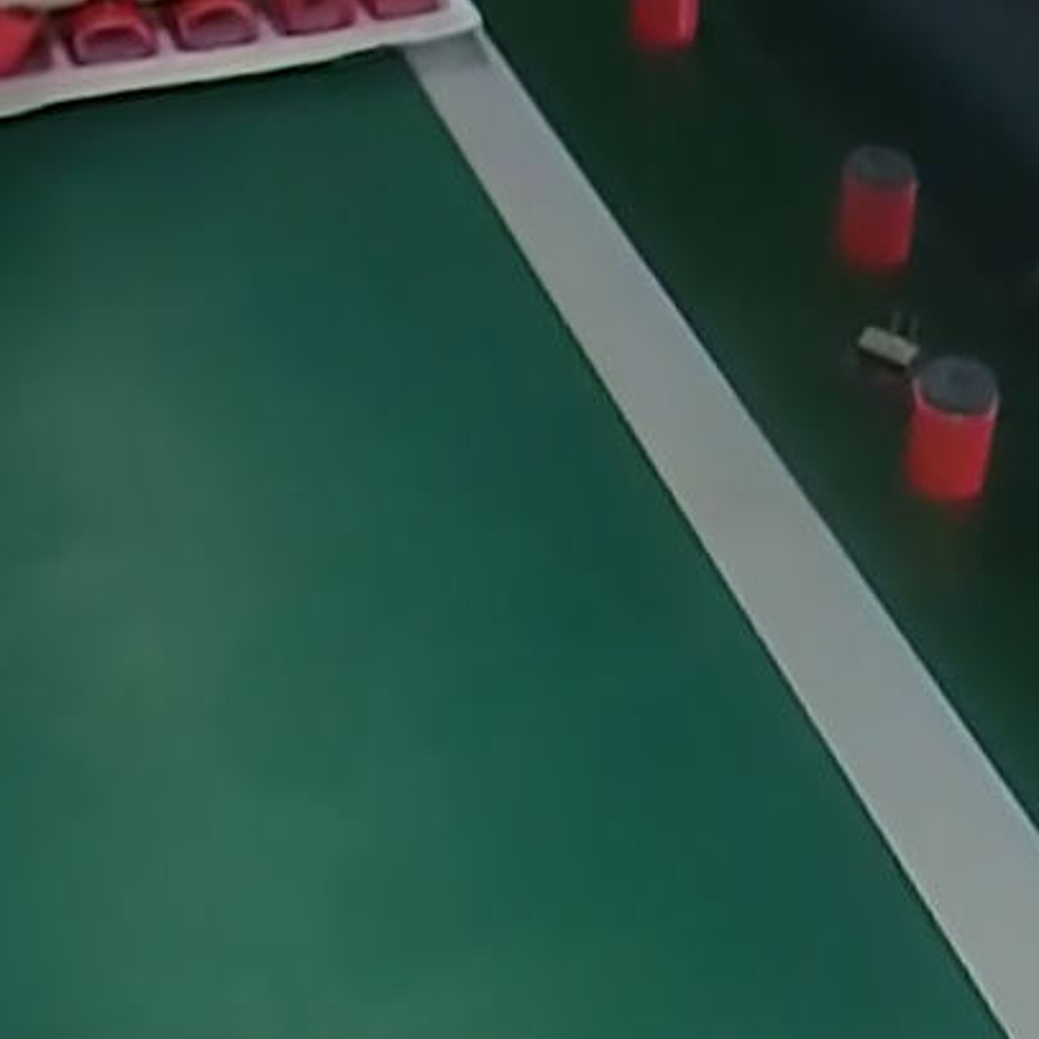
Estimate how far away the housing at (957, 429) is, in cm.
63.7
